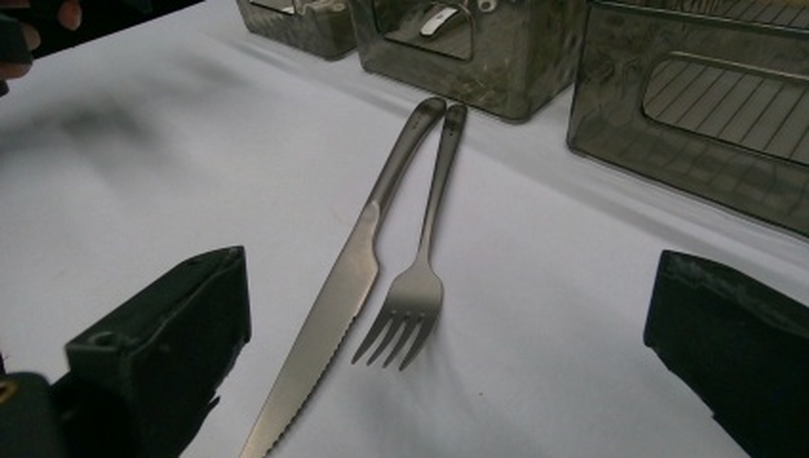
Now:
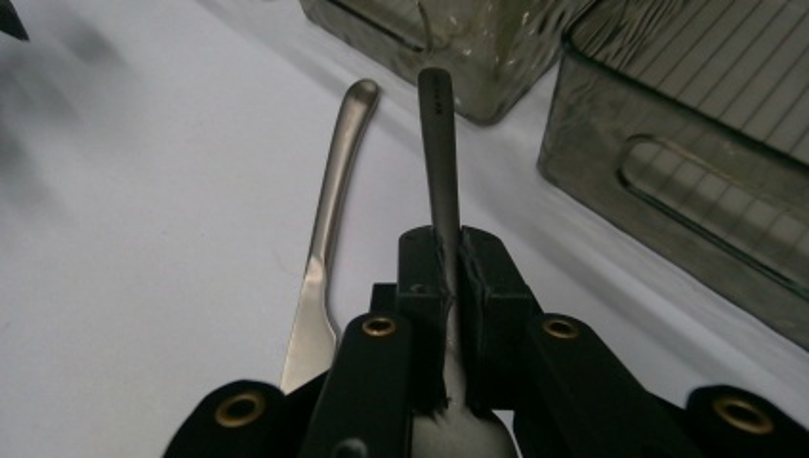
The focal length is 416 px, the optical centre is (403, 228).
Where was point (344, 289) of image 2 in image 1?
[397, 232]
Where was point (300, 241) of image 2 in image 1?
[356, 202]
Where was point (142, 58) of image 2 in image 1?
[221, 96]
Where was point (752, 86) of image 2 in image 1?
[735, 95]
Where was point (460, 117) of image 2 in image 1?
[496, 119]
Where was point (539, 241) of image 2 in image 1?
[576, 192]
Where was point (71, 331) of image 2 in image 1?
[121, 274]
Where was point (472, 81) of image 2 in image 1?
[508, 77]
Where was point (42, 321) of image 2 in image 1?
[93, 268]
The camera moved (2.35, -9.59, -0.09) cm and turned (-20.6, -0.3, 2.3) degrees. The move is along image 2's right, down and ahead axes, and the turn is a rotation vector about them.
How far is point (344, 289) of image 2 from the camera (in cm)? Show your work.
Same point in image 1: (397, 232)
Lens distortion: small
Without the rotation = (397, 232) rotated by (20.6, 0.3, -2.3) degrees = (396, 76)
Disparity in y = 76 - 289 = -213 px
Pixels from centre = 76 - 228 = -152 px
Depth = (focal length * move down - pixels from centre * move ahead) / disparity = (416 * (-9.59) - (-152) * (-0.09)) / (-213) = (-3989.44 - 13.68) / (-213) = -4003.12 / (-213) = 18.8 cm
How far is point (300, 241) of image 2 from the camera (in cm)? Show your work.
Same point in image 1: (356, 202)
Lens distortion: small
Without the rotation = (356, 202) rotated by (20.6, 0.3, -2.3) degrees = (350, 44)
Disparity in y = 44 - 241 = -197 px
Pixels from centre = 44 - 228 = -184 px
Depth = (focal length * move down - pixels from centre * move ahead) / disparity = (416 * (-9.59) - (-184) * (-0.09)) / (-197) = (-3989.44 - 16.56) / (-197) = -4006 / (-197) = 20.3 cm
